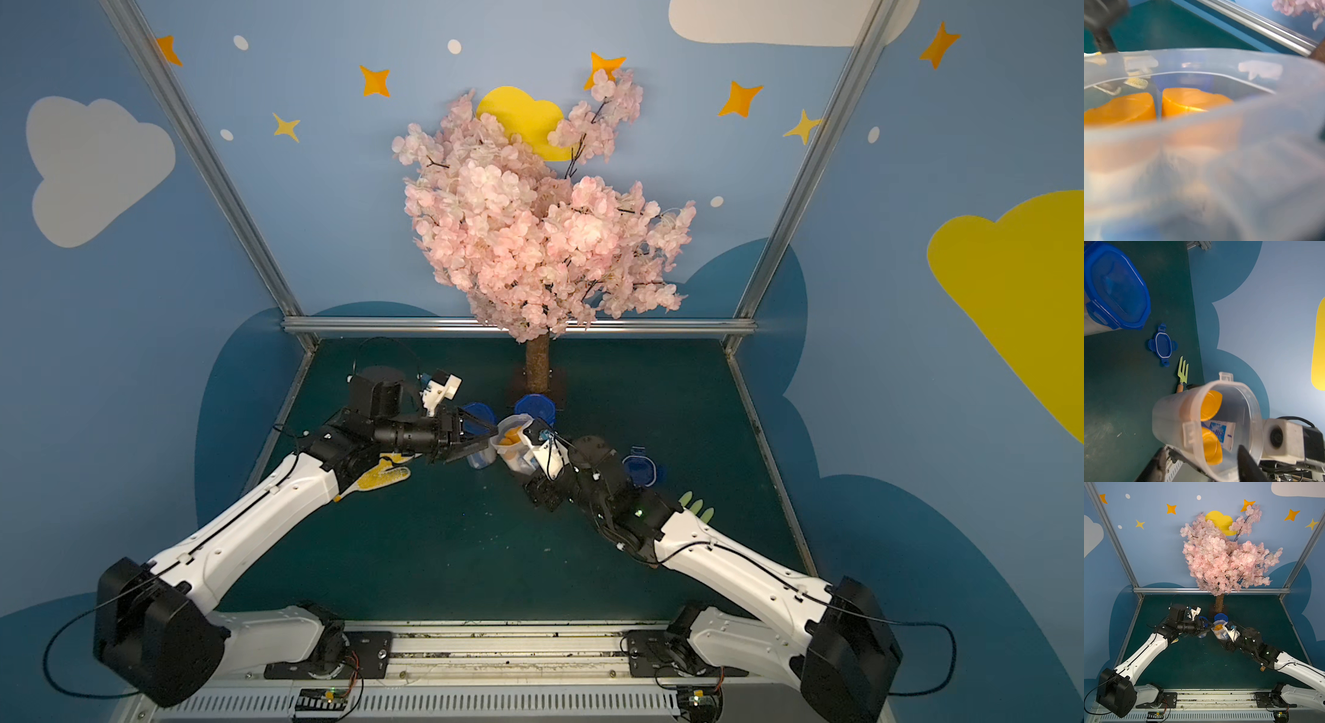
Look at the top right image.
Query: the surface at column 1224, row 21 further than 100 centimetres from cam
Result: Nope.
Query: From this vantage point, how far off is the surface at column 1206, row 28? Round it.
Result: 60 centimetres.
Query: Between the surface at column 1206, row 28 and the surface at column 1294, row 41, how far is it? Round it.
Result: 27 centimetres.
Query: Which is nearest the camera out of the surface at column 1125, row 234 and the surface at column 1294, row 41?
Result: The surface at column 1125, row 234.
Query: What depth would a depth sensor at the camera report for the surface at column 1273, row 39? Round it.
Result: 52 centimetres.
